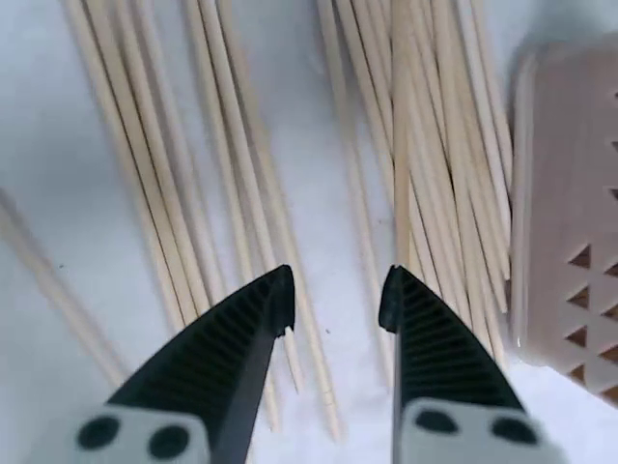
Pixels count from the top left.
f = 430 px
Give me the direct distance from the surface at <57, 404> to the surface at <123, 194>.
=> 0.090 m.
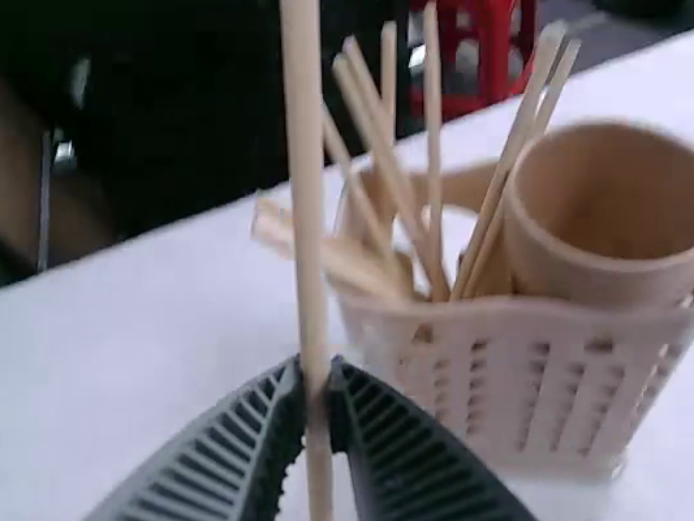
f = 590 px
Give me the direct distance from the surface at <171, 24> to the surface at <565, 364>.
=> 0.485 m.
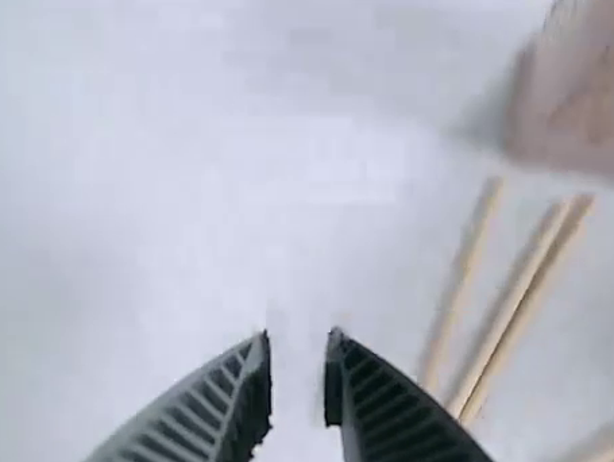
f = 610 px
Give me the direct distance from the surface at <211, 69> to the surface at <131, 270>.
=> 0.106 m.
